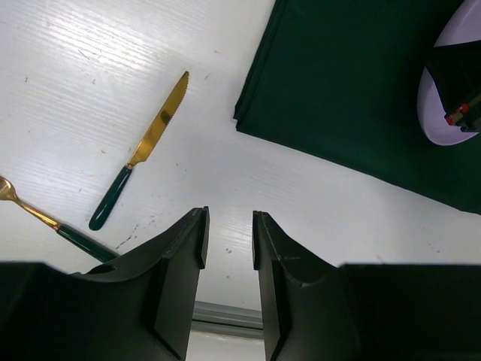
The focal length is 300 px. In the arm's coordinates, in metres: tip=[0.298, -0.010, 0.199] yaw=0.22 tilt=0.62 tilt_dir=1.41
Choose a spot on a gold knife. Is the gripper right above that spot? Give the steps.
Gold knife: at (161, 122)
Going straight down, the gripper lands at: (191, 147)
Error right in the image ≈ -0.031 m
Error up in the image ≈ 0.028 m
Image right, in the arm's axes = (cos(yaw), sin(yaw)) = (cos(0.22), sin(0.22)) = (0.976, 0.218)
Image up, in the arm's axes = (-sin(yaw), cos(yaw)) = (-0.218, 0.976)
Move = error right × image right + error up × image up = -0.031 × (0.976, 0.218) + 0.028 × (-0.218, 0.976) = (-0.036, 0.021) m
New position = tip + move = (0.298, -0.010) + (-0.036, 0.021) = (0.262, 0.011) m
Distance to move = √((-0.036)² + 0.021²) = 0.042 m
Lined up (within 0.02 m)? 0.042 ≥ 0.02, so no
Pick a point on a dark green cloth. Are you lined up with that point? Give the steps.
Dark green cloth: at (329, 93)
Going straight down, the gripper lands at: (191, 147)
Error right in the image ≈ 0.152 m
Error up in the image ≈ 0.057 m
Image right, in the arm's axes = (cos(yaw), sin(yaw)) = (cos(0.22), sin(0.22)) = (0.976, 0.218)
Image up, in the arm's axes = (-sin(yaw), cos(yaw)) = (-0.218, 0.976)
Move = error right × image right + error up × image up = 0.152 × (0.976, 0.218) + 0.057 × (-0.218, 0.976) = (0.136, 0.089) m
New position = tip + move = (0.298, -0.010) + (0.136, 0.089) = (0.434, 0.079) m
Distance to move = √(0.136² + 0.089²) = 0.163 m
Lined up (within 0.02 m)? 0.163 ≥ 0.02, so no
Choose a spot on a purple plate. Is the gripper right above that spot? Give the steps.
Purple plate: at (463, 28)
Going straight down, the gripper lands at: (191, 147)
Error right in the image ≈ 0.276 m
Error up in the image ≈ 0.123 m
Image right, in the arm's axes = (cos(yaw), sin(yaw)) = (cos(0.22), sin(0.22)) = (0.976, 0.218)
Image up, in the arm's axes = (-sin(yaw), cos(yaw)) = (-0.218, 0.976)
Move = error right × image right + error up × image up = 0.276 × (0.976, 0.218) + 0.123 × (-0.218, 0.976) = (0.243, 0.180) m
New position = tip + move = (0.298, -0.010) + (0.243, 0.180) = (0.541, 0.170) m
Distance to move = √(0.243² + 0.180²) = 0.302 m
Lined up (within 0.02 m)? 0.302 ≥ 0.02, so no
